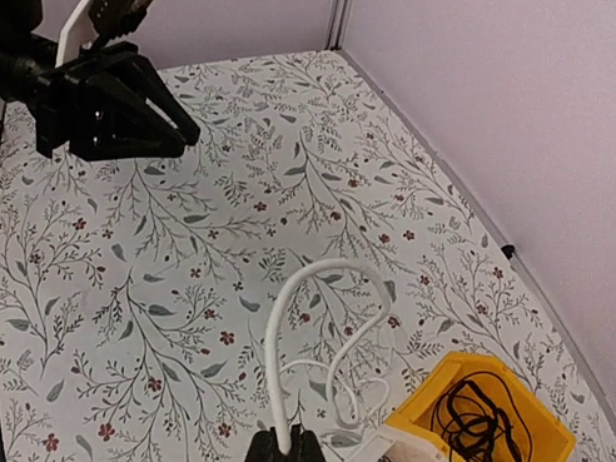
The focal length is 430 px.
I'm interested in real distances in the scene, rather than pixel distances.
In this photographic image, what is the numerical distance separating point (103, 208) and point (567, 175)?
2.093ft

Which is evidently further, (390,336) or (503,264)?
(503,264)

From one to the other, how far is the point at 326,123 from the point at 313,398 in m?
0.468

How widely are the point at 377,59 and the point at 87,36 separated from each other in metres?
0.695

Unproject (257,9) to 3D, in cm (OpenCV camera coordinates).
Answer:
(-10.1, -46.6, 81.1)

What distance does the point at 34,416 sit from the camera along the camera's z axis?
355 millimetres

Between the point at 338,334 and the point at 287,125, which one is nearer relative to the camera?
the point at 338,334

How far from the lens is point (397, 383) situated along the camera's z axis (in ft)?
1.500

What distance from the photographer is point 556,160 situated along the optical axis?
52.1 cm

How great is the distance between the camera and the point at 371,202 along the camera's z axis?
0.623 metres

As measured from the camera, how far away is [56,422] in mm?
358

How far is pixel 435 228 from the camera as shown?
0.614m

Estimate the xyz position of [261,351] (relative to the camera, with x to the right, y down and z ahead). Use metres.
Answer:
(-0.051, 0.132, 0.456)

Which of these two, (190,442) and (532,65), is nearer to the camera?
(190,442)

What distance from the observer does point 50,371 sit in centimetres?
39.0

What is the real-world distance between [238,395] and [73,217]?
1.068 ft

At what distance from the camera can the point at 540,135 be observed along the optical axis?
536 millimetres
